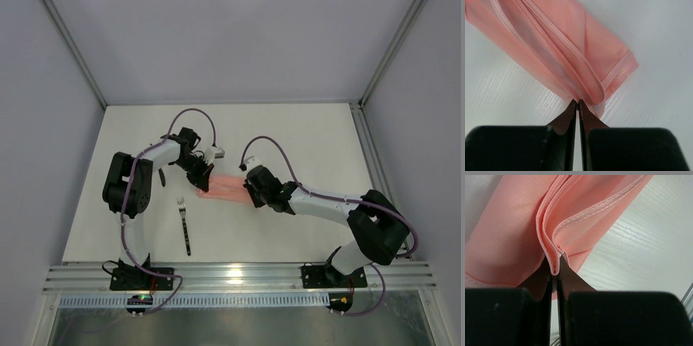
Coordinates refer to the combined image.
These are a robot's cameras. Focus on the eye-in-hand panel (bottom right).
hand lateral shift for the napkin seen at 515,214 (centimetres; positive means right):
-2.6
